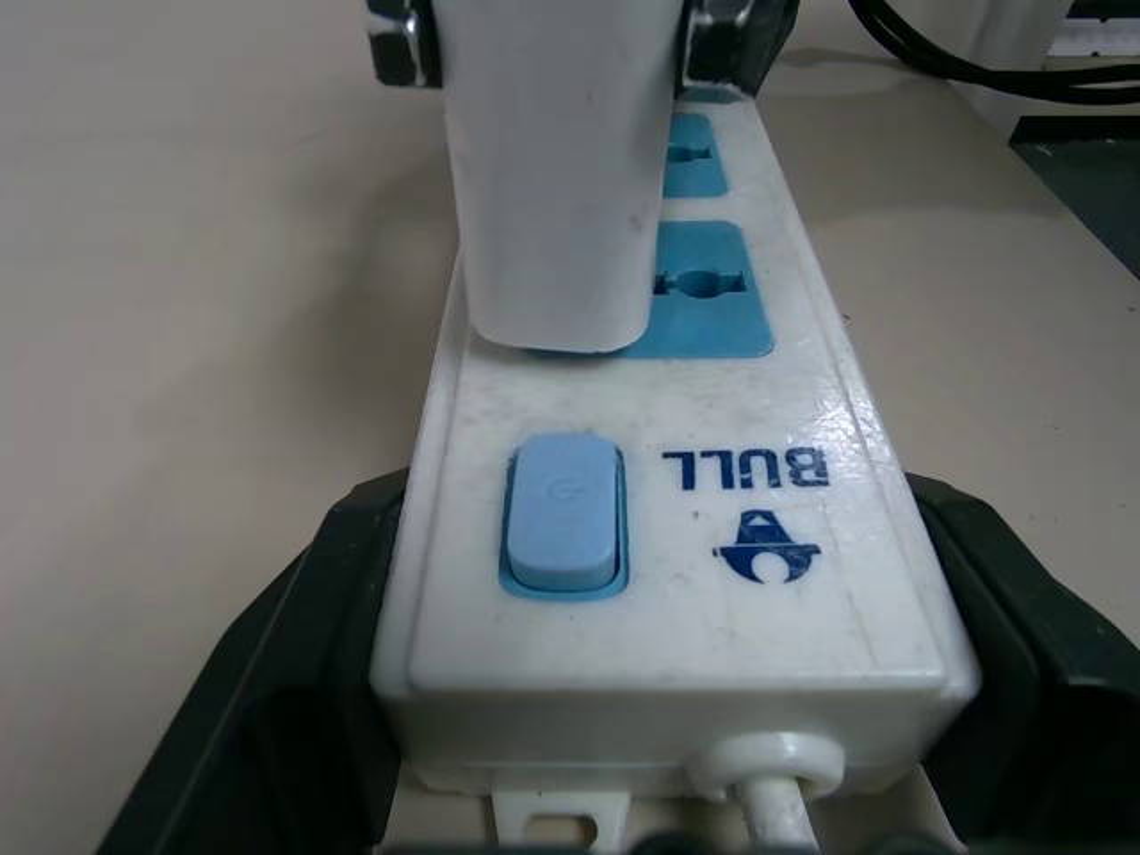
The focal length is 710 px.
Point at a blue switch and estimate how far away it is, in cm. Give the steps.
Location: (563, 538)
Edge pixels: (506, 516), (624, 516)
Span in pixels = 624 - 506 = 118 px
Physical span: about 1.2 cm
Distance from the camera = focal length * physical span / span in pixels = 710 * 1.2 / 118 = 7.2 cm
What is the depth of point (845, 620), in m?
0.07
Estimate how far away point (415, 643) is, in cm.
6.6
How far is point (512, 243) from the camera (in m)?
0.08
